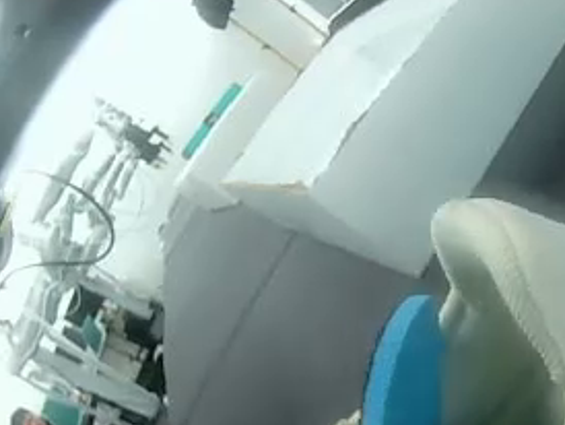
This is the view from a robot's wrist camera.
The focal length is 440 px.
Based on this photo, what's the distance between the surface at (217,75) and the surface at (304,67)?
I get 92.4 cm.

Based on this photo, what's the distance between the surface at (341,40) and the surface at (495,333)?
I get 56.0 cm.

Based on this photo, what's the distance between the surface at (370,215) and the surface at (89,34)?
I get 479.1 cm.

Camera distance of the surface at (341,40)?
The surface at (341,40) sits about 59.5 cm away.

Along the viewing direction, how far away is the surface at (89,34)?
Approximately 405.7 cm.

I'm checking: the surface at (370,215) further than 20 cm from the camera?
Yep

